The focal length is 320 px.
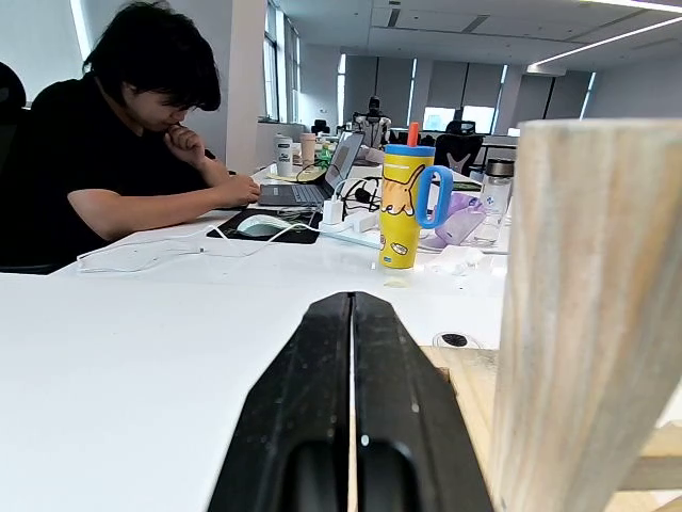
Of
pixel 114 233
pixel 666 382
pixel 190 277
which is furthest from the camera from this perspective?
pixel 114 233

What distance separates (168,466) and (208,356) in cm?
12.3

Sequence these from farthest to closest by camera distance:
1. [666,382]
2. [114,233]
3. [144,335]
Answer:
[114,233], [144,335], [666,382]

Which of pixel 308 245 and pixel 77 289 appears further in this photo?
pixel 308 245

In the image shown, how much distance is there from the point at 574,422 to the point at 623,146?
0.208 ft

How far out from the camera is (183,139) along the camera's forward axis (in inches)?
34.50

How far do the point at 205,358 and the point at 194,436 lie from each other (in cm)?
9.7

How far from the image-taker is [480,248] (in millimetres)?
732

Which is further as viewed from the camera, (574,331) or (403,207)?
(403,207)

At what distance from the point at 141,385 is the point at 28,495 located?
0.349ft

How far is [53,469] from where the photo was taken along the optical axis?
22.3 centimetres

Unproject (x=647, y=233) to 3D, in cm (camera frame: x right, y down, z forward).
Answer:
(6.1, -0.9, 6.6)

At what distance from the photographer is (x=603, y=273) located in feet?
0.230

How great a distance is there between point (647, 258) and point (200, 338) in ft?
1.282

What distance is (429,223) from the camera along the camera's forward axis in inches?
21.40

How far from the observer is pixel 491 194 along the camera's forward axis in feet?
2.334

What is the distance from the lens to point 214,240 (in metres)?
0.686

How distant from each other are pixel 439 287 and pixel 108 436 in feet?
1.497

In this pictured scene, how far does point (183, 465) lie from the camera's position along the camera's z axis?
9.26 inches

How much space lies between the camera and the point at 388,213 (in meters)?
0.573

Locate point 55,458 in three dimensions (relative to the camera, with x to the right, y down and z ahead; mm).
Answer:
(-212, 130, 231)

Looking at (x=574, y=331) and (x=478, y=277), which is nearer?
(x=574, y=331)

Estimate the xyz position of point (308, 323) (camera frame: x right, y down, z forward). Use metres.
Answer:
(-0.010, 0.011, 0.078)
